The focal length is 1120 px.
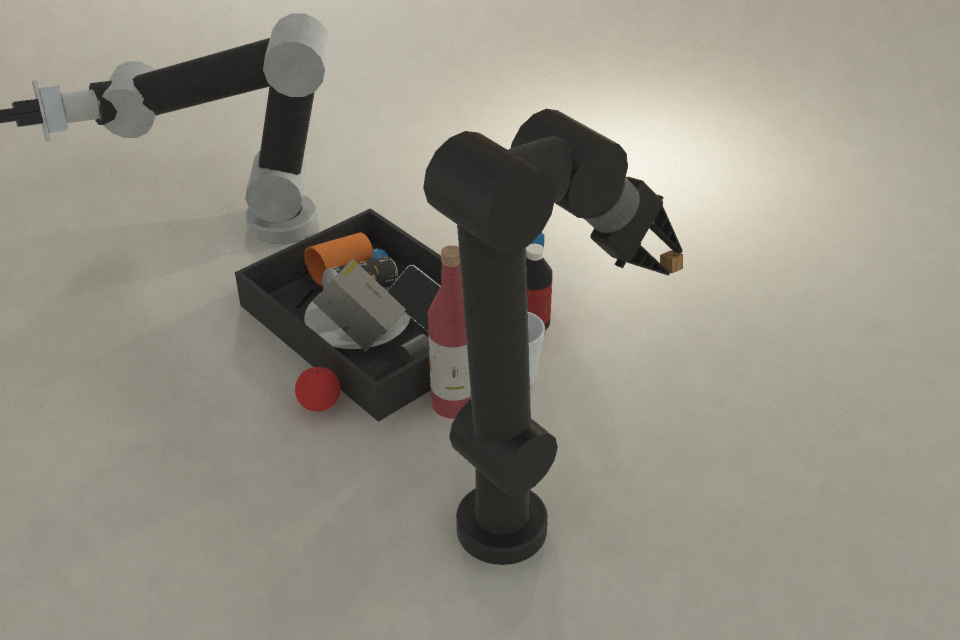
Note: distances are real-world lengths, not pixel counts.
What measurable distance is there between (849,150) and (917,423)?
2.772 ft

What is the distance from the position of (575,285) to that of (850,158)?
2.499 ft

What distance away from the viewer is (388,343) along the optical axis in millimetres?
1919

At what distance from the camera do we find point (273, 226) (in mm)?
2137

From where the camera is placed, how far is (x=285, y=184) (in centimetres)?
207.7

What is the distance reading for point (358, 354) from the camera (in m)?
1.897

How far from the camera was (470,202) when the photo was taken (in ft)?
3.846

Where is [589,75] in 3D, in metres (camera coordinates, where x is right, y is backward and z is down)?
(0.264, -2.692, -0.589)

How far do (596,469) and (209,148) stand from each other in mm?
1219

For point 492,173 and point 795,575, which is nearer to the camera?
point 492,173

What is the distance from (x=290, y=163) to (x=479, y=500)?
0.839m

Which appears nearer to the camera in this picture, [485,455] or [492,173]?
[492,173]

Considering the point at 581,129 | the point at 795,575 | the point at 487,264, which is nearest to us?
the point at 487,264

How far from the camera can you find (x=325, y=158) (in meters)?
2.397

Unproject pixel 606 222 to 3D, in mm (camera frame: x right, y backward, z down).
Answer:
(159, -1401, -122)

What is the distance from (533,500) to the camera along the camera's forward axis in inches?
63.04

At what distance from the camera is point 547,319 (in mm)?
1941
